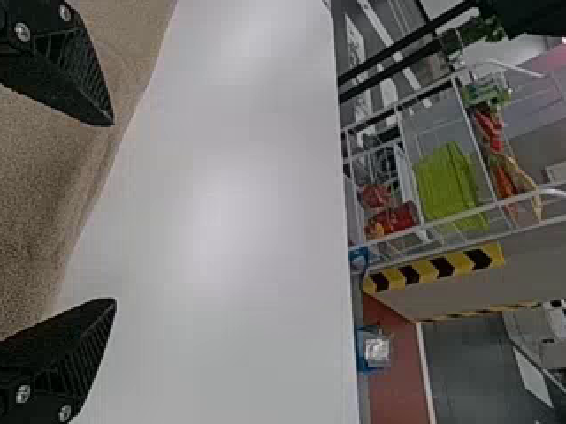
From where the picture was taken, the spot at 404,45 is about 211 centimeters away.
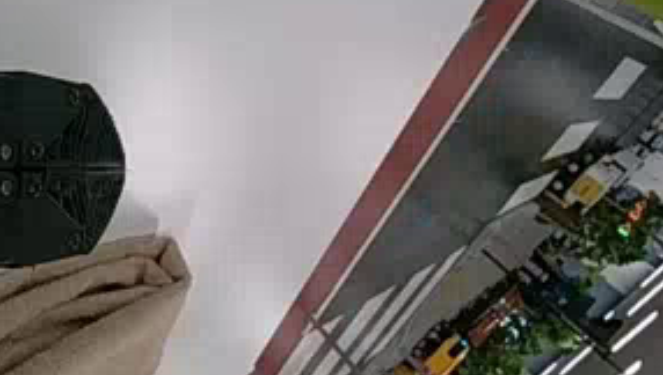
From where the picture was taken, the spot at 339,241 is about 353 centimeters away.
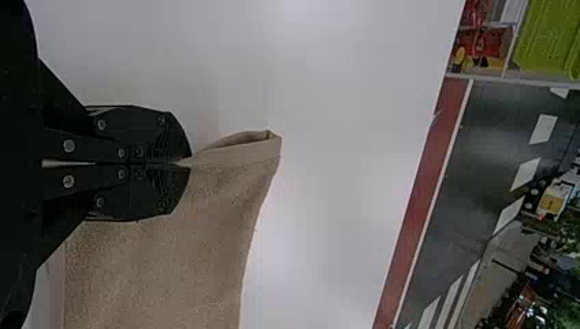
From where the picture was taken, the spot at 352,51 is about 34 centimeters away.
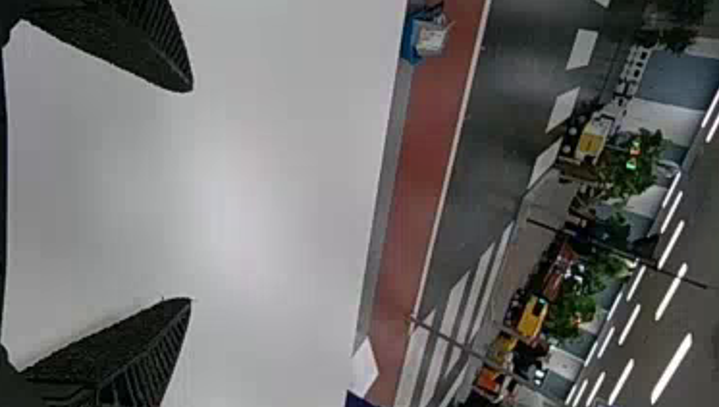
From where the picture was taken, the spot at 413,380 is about 456 centimeters away.
